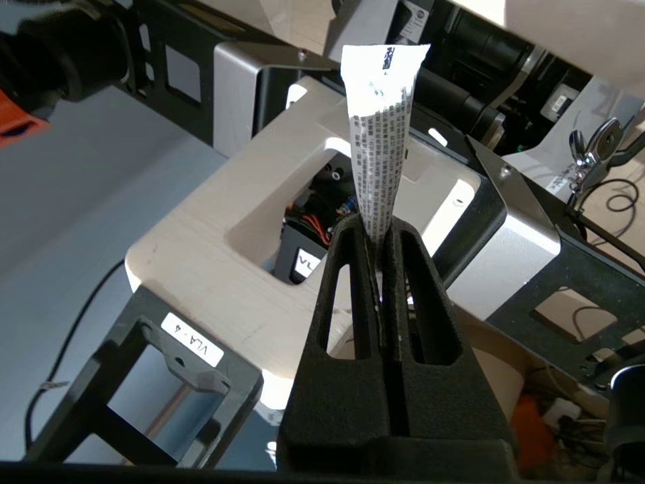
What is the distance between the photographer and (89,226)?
944 mm

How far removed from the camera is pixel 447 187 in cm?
37.3

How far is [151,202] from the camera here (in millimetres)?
1025

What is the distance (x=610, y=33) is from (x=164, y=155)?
1004 millimetres

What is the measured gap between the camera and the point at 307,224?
1.615 ft

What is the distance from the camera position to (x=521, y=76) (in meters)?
0.749

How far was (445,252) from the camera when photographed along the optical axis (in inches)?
15.87

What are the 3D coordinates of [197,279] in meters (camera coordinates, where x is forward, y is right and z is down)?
(0.272, -0.077, 0.023)

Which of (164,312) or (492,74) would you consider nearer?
(164,312)

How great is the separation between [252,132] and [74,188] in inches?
24.02

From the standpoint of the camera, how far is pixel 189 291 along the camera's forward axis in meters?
0.266

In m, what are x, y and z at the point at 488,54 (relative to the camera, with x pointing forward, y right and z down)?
(0.765, 0.299, -0.337)

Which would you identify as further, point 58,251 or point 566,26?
point 58,251

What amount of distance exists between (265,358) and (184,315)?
0.054 metres

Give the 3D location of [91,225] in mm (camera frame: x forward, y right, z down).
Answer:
(948, -495, -36)

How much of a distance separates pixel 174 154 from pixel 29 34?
61.3 cm

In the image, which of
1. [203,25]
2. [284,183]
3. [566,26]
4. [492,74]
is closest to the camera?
[566,26]

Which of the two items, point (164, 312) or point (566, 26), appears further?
point (164, 312)

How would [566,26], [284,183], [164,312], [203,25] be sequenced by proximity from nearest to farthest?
[566,26], [164,312], [284,183], [203,25]

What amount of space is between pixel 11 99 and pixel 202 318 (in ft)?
1.033

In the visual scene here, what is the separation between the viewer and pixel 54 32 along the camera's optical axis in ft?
1.441

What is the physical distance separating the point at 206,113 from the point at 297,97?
0.142m

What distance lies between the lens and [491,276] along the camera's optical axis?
1.298 ft
